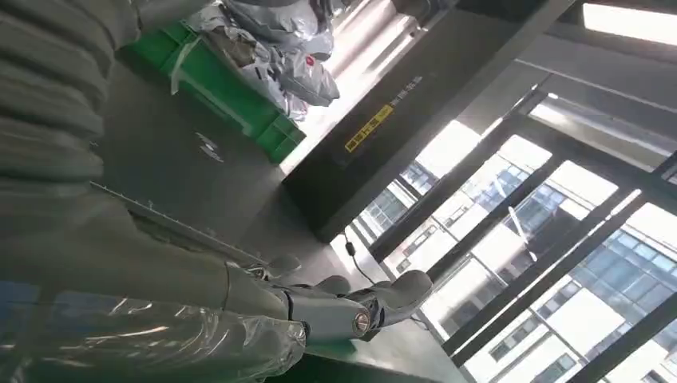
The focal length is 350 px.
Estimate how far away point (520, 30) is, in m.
0.440
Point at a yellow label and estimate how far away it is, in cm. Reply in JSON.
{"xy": [351, 145], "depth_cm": 51.9}
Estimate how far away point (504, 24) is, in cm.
46.0
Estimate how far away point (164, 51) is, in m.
0.519
